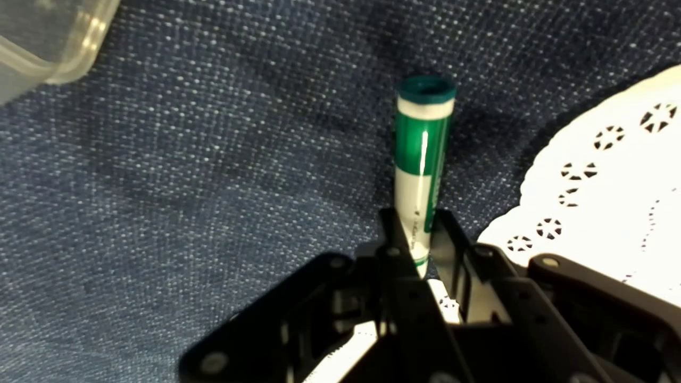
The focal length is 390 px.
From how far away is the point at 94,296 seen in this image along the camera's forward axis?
0.738ft

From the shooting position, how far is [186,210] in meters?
0.18

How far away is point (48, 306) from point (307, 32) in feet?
0.74

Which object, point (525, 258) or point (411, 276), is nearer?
point (411, 276)

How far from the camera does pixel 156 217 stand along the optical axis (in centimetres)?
18.6

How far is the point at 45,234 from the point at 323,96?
15.8 centimetres

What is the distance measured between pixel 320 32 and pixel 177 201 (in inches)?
4.02

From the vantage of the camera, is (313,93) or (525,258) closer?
(313,93)

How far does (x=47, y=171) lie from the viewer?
0.17 metres

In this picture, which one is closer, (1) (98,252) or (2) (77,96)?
(2) (77,96)

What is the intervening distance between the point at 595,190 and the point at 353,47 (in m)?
0.12

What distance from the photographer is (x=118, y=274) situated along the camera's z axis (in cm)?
21.3

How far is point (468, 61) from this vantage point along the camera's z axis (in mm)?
138

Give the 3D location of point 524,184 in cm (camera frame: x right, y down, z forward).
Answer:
(7.9, -0.3, 17.1)

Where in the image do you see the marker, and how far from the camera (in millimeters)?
[423,143], 137 millimeters

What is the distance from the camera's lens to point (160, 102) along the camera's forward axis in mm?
149

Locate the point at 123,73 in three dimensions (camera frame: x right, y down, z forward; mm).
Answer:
(-80, -43, 142)

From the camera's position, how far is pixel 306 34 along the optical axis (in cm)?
13.3
